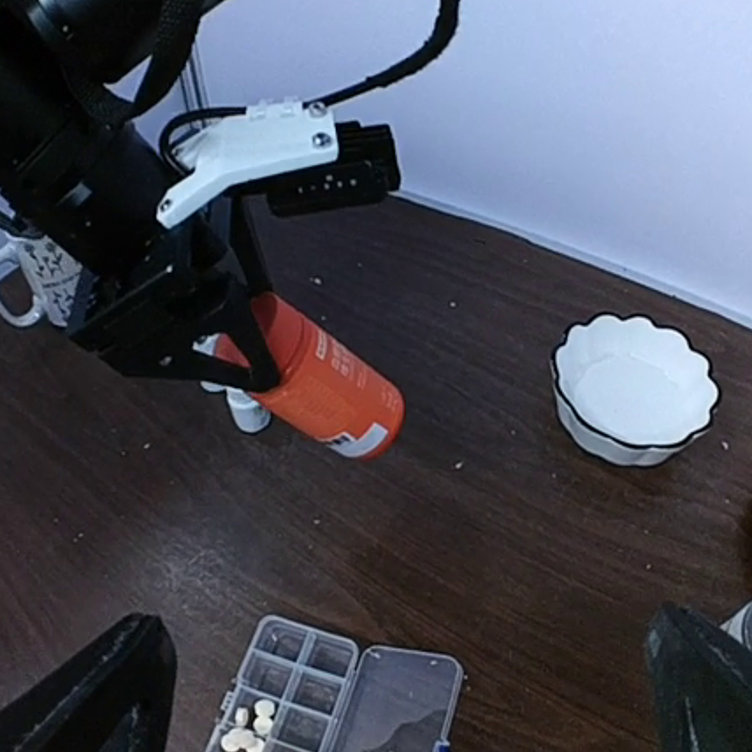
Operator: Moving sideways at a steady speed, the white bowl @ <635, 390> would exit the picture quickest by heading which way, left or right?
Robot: Right
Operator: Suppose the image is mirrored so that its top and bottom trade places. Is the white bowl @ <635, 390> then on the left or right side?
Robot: Right
